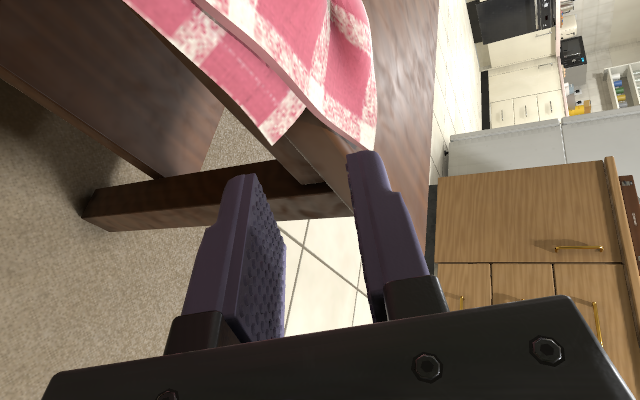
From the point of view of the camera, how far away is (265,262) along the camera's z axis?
0.11m

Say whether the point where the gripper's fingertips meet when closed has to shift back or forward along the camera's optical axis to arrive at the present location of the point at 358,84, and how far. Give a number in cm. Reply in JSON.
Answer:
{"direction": "forward", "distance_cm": 5.9}

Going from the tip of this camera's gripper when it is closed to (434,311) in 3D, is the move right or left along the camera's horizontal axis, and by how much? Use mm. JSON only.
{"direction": "right", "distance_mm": 24}

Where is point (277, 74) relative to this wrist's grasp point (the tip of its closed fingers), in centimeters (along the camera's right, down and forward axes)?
(-1.4, -5.1, 1.6)

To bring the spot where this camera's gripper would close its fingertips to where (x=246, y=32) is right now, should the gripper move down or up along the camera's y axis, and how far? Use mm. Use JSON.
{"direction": "up", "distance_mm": 59}

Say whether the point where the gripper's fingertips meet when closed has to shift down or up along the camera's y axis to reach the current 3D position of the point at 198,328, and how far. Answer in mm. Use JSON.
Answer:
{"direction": "down", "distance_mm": 25}

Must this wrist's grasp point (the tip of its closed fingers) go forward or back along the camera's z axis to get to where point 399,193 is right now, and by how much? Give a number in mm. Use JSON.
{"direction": "back", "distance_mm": 33}

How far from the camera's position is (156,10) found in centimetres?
11.3

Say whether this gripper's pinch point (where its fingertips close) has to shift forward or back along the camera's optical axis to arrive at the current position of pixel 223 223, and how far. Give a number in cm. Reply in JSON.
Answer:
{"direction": "back", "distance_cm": 2.8}

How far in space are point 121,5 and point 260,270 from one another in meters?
0.43

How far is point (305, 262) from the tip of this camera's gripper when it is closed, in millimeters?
834

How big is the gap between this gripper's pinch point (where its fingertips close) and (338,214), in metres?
0.21

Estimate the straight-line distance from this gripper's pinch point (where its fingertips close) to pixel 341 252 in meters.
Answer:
1.01

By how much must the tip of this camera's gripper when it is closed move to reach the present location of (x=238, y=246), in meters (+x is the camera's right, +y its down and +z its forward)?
(-0.018, 0.010, -0.034)

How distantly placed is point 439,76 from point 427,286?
2836 millimetres

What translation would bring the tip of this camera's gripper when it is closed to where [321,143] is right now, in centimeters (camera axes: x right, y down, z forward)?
(0.3, -3.2, 6.7)

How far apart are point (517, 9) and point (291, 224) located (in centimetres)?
456.1

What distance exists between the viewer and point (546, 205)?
155.8cm

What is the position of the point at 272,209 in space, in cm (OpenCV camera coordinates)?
(-4.5, 0.9, 35.6)

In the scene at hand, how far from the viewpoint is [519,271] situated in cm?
148.4
